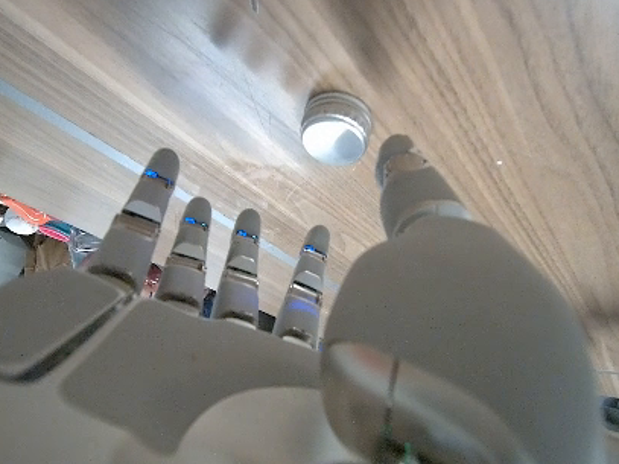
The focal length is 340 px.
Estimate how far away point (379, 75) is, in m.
0.152
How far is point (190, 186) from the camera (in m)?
0.284
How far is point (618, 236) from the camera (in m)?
0.214
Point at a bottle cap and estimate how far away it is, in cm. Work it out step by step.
Position in the image: (336, 127)
Edge pixels: (301, 123), (370, 134)
Apparent span = sqrt((370 - 301)**2 + (134 - 123)**2) = 70 px
Physical span ~ 3.5 cm
Depth = focal length * physical span / apparent span = 340 * 3.5 / 70 = 17.0 cm
